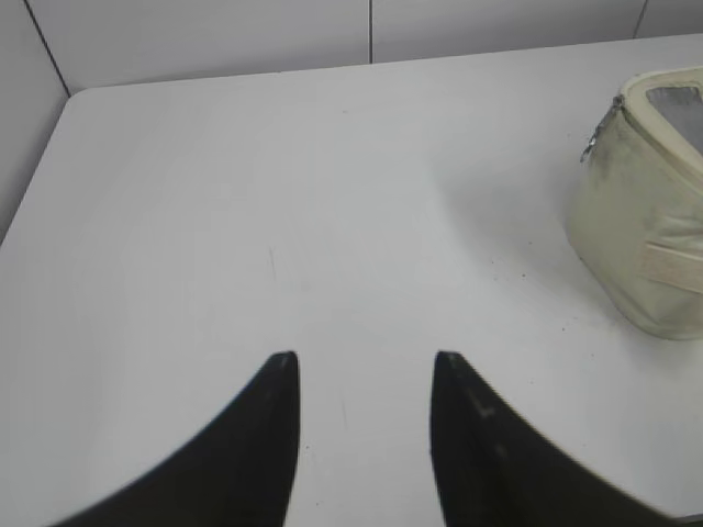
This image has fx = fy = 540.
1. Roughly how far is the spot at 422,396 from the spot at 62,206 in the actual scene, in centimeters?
39.0cm
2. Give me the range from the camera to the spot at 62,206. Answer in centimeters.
52.9cm
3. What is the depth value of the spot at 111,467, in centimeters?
35.6cm
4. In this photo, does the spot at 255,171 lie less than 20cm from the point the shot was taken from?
nope
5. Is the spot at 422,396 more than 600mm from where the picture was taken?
nope
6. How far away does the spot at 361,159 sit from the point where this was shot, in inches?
22.4in
